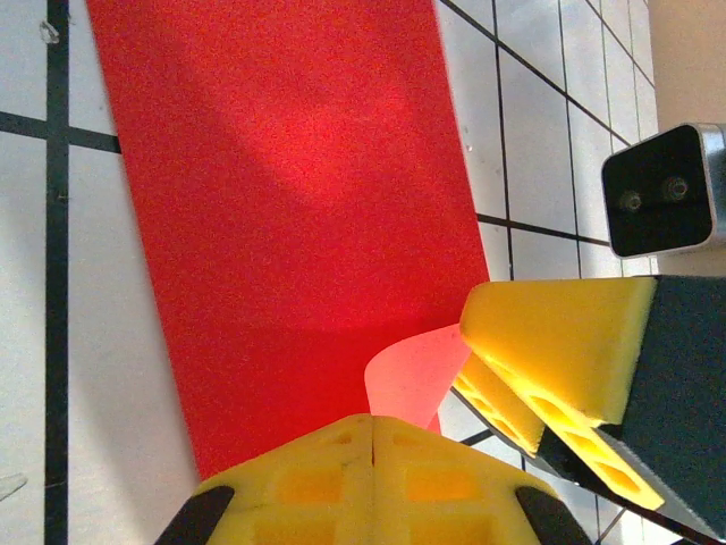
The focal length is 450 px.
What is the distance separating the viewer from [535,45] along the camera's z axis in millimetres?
280

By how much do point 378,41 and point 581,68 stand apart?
0.246 m

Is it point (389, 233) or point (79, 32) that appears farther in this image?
point (389, 233)

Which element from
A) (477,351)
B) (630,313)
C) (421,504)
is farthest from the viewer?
(477,351)

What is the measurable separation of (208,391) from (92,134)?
0.214 ft

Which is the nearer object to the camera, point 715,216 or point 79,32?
point 79,32

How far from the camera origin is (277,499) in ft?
0.220

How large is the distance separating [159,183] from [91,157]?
1.5 centimetres

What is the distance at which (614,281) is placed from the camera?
0.095 metres

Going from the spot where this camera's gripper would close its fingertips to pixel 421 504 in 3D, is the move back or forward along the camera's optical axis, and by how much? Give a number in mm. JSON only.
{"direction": "back", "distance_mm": 34}

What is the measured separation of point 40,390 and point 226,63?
0.092 m

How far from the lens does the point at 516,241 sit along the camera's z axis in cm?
23.9

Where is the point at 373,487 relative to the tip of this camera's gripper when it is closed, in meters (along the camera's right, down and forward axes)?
(0.000, -0.004, -0.030)

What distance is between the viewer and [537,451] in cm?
14.8

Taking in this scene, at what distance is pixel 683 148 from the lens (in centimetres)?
14.8

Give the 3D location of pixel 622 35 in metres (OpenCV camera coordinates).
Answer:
(0.255, -0.234, 0.434)

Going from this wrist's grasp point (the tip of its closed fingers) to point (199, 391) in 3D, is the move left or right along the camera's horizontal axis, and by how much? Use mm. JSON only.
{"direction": "left", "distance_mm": 42}

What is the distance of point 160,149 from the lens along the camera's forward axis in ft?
0.355

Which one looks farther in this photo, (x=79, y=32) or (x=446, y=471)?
(x=79, y=32)

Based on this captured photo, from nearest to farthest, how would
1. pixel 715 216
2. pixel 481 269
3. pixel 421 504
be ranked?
pixel 421 504, pixel 715 216, pixel 481 269

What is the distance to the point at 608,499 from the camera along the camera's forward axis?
141 mm

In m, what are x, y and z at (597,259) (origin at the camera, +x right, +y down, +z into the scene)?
(0.175, -0.012, 0.331)

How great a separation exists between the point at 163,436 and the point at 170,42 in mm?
97

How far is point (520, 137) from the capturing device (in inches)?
9.93

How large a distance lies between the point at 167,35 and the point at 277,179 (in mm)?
45

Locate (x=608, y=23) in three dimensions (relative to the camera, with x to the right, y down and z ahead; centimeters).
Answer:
(22.5, -22.9, 40.4)

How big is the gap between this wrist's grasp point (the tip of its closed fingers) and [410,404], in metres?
0.046
